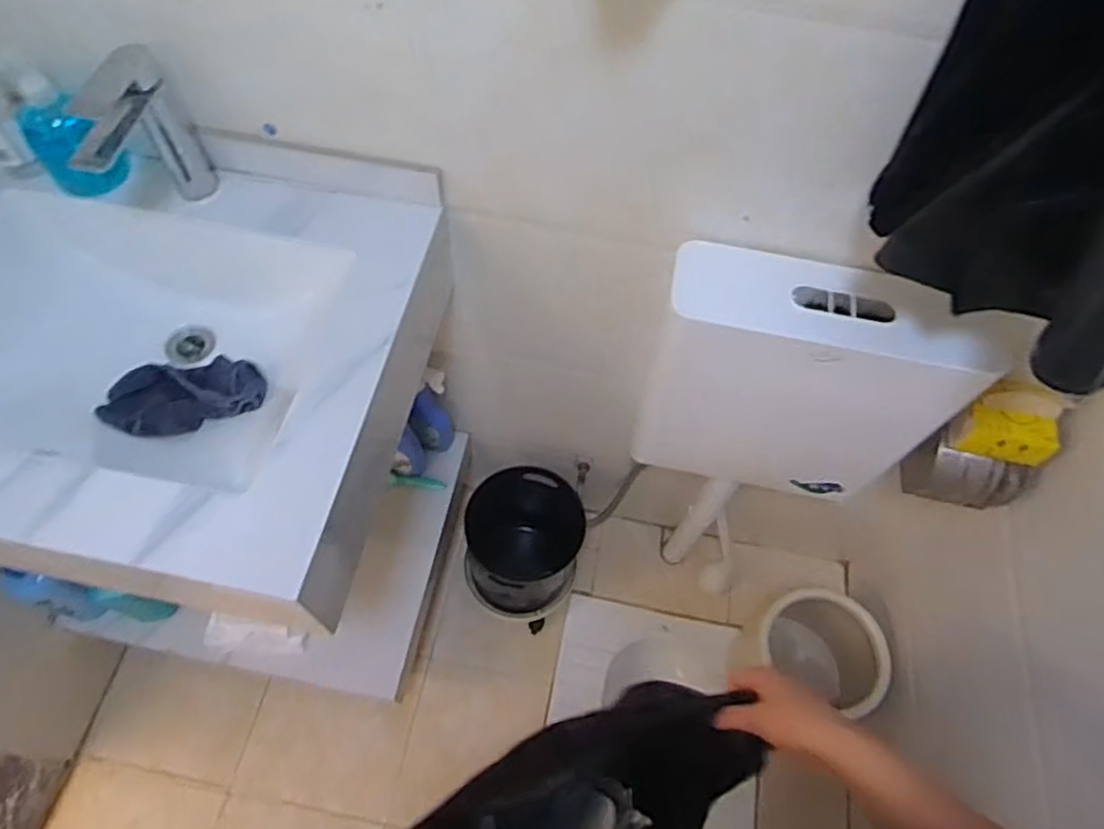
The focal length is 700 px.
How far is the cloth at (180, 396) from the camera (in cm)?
79.0
